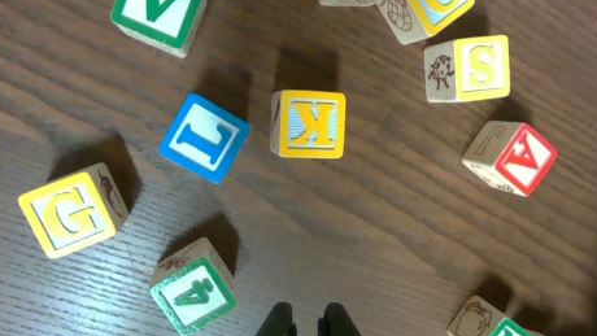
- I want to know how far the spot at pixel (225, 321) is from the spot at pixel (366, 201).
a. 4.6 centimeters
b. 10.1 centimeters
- b. 10.1 centimeters
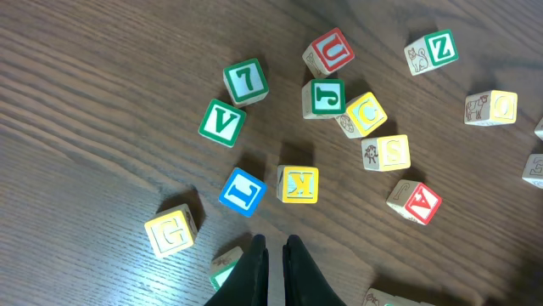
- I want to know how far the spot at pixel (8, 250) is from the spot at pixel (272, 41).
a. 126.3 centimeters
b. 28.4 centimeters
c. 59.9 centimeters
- b. 28.4 centimeters
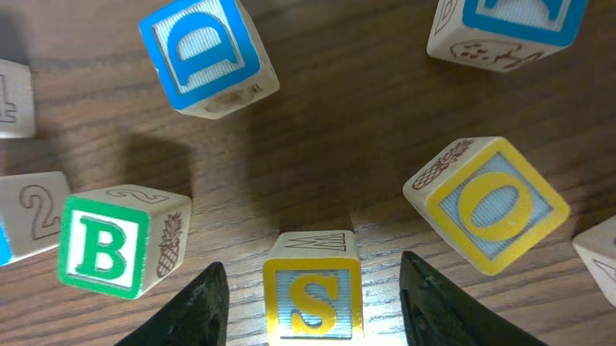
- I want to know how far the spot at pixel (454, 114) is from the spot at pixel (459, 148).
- 1.9 centimeters
